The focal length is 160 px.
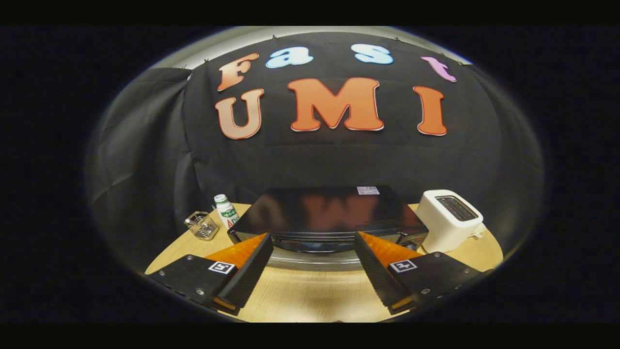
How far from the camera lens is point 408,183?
0.603 meters

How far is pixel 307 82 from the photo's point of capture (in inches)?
19.58

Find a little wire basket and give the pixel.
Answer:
(201, 225)

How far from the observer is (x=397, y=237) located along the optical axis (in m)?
0.223

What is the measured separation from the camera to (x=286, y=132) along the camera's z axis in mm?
598

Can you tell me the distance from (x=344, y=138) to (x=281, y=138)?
0.251 metres

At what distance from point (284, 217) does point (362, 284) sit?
0.255 m

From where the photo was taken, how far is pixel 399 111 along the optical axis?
1.607 feet

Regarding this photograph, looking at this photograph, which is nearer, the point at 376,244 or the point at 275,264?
the point at 376,244

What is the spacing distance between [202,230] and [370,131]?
0.746m

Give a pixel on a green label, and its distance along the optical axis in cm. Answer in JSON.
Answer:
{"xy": [226, 213], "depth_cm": 41.4}

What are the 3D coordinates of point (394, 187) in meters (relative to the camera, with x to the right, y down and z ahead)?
(0.343, 0.032, 0.620)

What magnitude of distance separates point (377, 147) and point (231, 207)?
565 millimetres

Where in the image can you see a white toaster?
(448, 220)

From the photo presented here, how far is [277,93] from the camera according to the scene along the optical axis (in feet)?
1.743

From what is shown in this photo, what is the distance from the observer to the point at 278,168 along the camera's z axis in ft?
2.203

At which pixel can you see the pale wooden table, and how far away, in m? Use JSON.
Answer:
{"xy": [310, 291], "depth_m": 0.274}

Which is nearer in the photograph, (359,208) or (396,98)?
(359,208)

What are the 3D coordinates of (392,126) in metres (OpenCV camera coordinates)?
(0.298, -0.240, 0.522)

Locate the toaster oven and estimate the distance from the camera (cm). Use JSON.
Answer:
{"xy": [329, 211], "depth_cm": 30.9}

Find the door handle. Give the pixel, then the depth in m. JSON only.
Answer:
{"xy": [315, 259], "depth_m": 0.298}

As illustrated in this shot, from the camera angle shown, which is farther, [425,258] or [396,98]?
[396,98]

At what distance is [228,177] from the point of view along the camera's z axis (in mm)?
743
